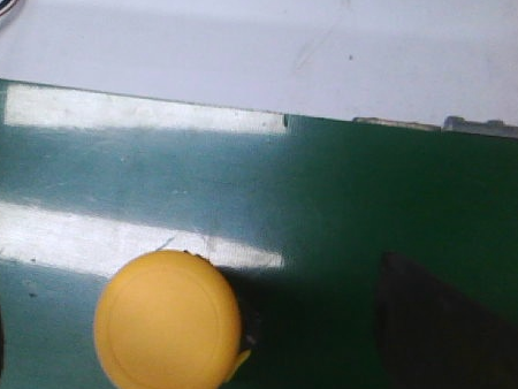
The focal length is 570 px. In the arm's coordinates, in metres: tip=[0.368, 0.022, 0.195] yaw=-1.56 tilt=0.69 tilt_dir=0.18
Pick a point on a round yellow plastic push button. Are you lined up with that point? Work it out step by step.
Round yellow plastic push button: pixel (168, 327)
Spot straight below the gripper: (208, 310)
Error right in the image ≈ -0.010 m
Error up in the image ≈ -0.004 m
Image right, in the arm's axes = (cos(yaw), sin(yaw)) = (cos(-1.56), sin(-1.56)) = (0.011, -1.000)
Image up, in the arm's axes = (-sin(yaw), cos(yaw)) = (1.000, 0.011)
Move = error right × image right + error up × image up = -0.010 × (0.011, -1.000) + (-0.004) × (1.000, 0.011) = (-0.004, 0.010) m
Target = tip + move = (0.368, 0.022) + (-0.004, 0.010) = (0.364, 0.032) m
Distance to move = √((-0.004)² + 0.010²) = 0.011 m
Lined up (within 0.02 m)? 0.011 < 0.02, so yes
